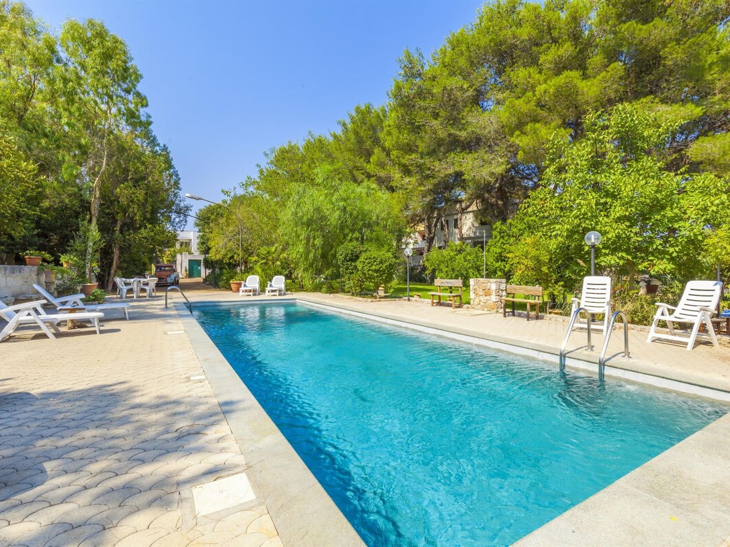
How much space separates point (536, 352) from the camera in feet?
21.9

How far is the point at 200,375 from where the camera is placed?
515 cm

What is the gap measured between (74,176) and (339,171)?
585 inches

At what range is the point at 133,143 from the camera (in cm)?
2236

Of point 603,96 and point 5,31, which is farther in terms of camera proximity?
point 5,31

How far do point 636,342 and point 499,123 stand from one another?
1361cm

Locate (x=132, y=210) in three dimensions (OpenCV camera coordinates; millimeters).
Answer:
(-14277, -3854, 22583)

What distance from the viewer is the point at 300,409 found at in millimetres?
5012

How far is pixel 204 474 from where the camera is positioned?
2576mm

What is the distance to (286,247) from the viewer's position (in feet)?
74.0

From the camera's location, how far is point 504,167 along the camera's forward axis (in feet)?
58.2

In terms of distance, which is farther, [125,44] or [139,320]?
[125,44]

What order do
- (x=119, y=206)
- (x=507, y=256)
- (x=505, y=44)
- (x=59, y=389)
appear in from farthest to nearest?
(x=119, y=206), (x=505, y=44), (x=507, y=256), (x=59, y=389)

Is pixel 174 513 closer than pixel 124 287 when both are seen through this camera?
Yes

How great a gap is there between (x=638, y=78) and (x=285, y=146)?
22.5 metres

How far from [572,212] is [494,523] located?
8.81m

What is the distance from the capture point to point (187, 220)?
3049cm

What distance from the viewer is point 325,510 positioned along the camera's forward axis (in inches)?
85.3

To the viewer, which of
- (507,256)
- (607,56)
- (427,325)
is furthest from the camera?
(607,56)

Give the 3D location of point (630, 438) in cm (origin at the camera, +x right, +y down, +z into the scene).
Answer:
(290, 180, 386)

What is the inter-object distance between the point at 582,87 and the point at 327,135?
19.1 meters

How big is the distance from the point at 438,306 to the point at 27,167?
15566 millimetres

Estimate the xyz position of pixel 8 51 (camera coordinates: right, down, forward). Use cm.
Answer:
(-1697, -1059, 1765)
